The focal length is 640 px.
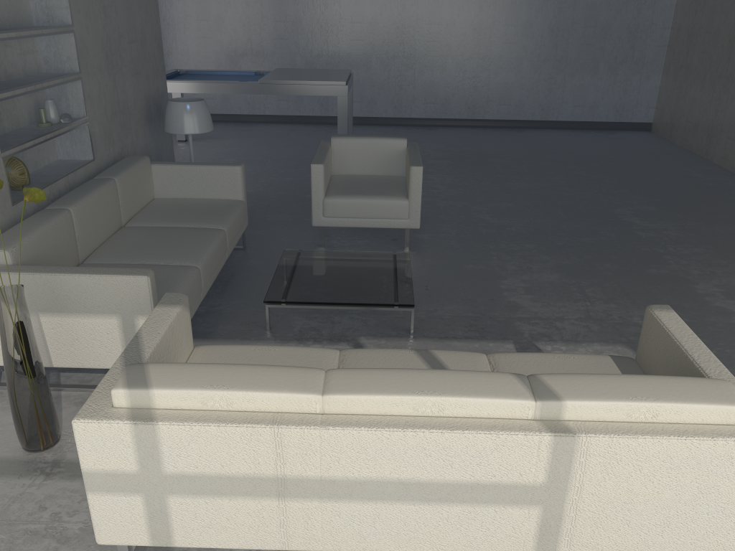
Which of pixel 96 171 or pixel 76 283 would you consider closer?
pixel 76 283

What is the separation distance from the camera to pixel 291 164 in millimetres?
6654

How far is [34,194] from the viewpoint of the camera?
94.7 inches

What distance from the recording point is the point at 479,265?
4224mm

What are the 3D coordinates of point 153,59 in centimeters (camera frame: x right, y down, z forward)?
(-162, -163, 481)

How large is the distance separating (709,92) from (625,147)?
1.04 m

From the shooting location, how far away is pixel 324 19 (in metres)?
8.24

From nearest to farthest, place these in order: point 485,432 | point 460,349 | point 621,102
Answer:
point 485,432
point 460,349
point 621,102

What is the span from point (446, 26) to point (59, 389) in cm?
699

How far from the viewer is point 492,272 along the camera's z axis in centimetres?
412

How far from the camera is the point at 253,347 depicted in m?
2.44

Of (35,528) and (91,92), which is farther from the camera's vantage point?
(91,92)

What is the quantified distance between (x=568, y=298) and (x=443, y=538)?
229cm

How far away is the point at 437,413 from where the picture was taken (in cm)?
171

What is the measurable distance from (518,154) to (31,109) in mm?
5181

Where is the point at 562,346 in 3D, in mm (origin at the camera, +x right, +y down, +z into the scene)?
(993, 364, 3244)

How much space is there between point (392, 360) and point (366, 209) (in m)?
2.10

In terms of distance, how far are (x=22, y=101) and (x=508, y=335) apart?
9.52 ft

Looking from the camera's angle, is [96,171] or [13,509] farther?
[96,171]

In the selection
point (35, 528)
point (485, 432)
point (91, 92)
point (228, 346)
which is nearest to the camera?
point (485, 432)

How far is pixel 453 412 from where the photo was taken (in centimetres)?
170

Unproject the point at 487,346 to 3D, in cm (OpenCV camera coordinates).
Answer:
(61, 36, 324)

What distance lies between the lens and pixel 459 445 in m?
1.66
